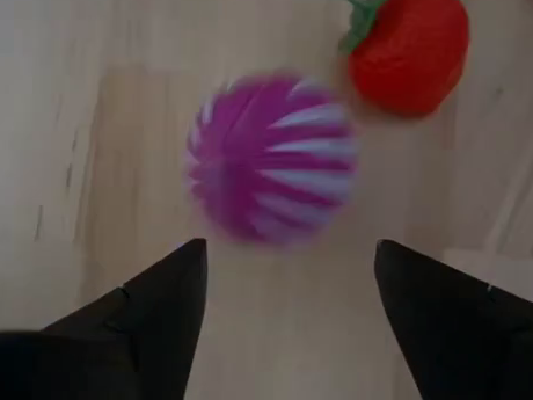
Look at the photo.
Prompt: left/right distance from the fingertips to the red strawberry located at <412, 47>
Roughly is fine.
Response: right: 36 millimetres

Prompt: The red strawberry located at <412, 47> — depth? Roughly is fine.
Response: around 111 millimetres

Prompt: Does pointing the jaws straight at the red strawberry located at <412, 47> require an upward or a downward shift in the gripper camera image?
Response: up

